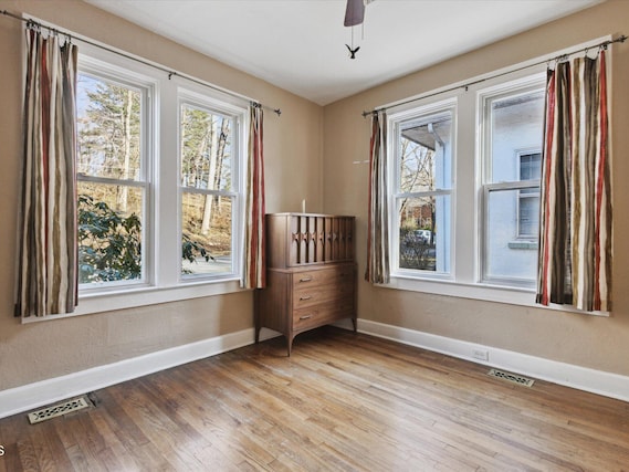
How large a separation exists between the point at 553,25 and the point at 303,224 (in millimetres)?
2622

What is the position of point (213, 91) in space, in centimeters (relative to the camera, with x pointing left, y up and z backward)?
(98, 141, -315)

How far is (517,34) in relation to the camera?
9.40 feet

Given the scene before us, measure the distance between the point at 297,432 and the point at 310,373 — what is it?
83 cm

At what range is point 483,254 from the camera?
3131 millimetres

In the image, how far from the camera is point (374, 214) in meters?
3.65

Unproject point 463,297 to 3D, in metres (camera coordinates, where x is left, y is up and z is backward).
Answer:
(-1.40, -0.58, -3.18)

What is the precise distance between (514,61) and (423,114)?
866 millimetres

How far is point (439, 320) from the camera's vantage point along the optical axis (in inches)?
131

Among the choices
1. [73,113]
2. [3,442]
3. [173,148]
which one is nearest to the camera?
[3,442]

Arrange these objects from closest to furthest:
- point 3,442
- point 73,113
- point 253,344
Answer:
point 3,442, point 73,113, point 253,344

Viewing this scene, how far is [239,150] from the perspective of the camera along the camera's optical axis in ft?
11.2

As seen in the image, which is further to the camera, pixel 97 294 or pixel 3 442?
pixel 97 294

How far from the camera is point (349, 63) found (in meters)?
3.30

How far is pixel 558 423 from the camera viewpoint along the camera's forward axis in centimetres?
210

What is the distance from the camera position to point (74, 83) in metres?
2.25

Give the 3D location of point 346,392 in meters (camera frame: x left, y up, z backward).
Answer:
(-0.23, -1.16, -2.44)

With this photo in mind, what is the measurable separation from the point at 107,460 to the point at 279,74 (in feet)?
11.5

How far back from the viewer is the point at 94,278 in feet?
8.19

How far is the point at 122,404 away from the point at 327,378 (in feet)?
4.93

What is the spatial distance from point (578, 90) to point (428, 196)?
1411 millimetres

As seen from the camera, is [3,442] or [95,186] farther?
[95,186]
